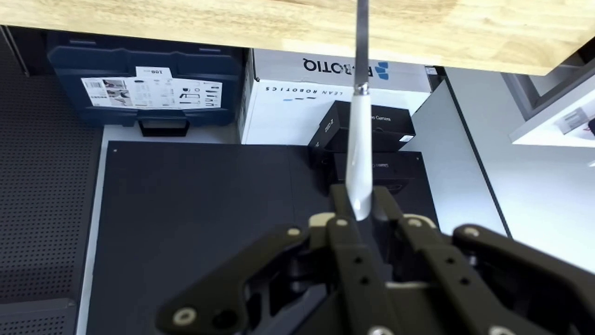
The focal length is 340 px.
Input: At what distance from the camera does the spoon at <360, 114> appear? In inches, please. Just the number.
Output: 6
Input: What's the distance from my viewpoint to point <176, 307>? In inches, please. Just the number.
Output: 3
Input: What's the straight distance from point <473, 97> over to the spoon at <360, 114>? In inches, please. Just the number.
Output: 53
Input: Estimate the distance between the camera and point <207, 23>. In inches, please. Just the number.
Output: 15
Input: How far back from the lens is point <473, 97>? In inches, please. Just the number.
Output: 52
